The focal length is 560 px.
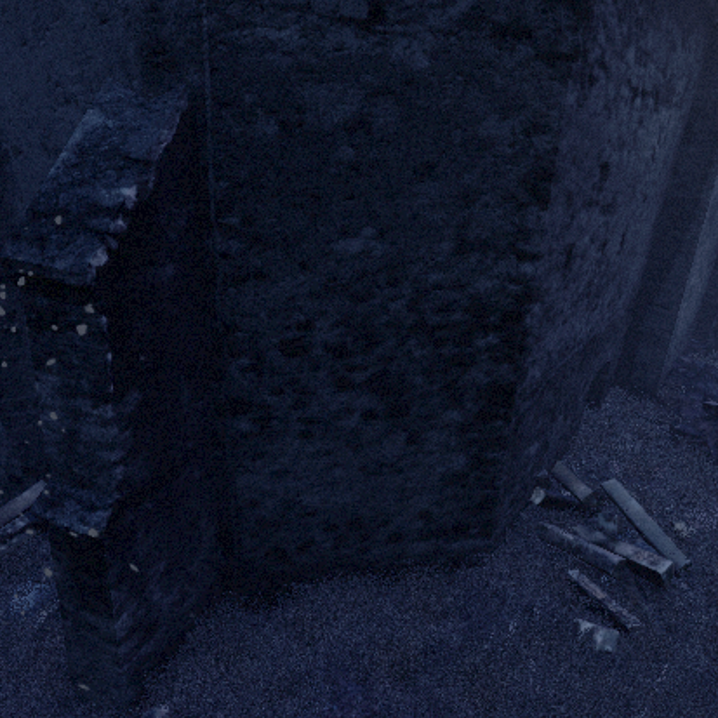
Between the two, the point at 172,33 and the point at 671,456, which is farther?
the point at 671,456

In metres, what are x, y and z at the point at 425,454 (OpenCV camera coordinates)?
(0.73, 1.01, 5.83)

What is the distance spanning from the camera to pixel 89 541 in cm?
427

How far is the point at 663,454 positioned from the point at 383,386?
579 cm

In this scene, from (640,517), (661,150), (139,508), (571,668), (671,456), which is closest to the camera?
(139,508)

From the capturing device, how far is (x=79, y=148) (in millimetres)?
4150

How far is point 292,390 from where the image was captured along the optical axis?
5.29 m

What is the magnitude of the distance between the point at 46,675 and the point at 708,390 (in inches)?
453

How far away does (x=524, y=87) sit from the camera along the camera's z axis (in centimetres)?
445

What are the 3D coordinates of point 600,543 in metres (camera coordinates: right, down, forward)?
(3.05, 2.32, 6.66)

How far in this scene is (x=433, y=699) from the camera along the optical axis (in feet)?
17.6

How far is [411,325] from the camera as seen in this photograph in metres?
5.20

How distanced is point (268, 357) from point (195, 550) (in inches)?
77.7

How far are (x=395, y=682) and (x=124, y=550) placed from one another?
9.41 ft

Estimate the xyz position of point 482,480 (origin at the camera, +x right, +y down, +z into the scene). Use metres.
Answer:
(1.41, 1.36, 6.11)

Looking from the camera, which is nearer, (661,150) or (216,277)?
(216,277)

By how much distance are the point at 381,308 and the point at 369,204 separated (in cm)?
94

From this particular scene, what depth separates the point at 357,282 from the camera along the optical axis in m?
4.95

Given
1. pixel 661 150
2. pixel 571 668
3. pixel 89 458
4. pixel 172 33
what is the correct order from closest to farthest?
pixel 172 33 < pixel 89 458 < pixel 571 668 < pixel 661 150

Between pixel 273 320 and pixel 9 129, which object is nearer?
pixel 273 320

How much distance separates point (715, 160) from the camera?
28.4 ft

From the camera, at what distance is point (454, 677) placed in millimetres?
5272

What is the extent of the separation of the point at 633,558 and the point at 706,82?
7701 mm
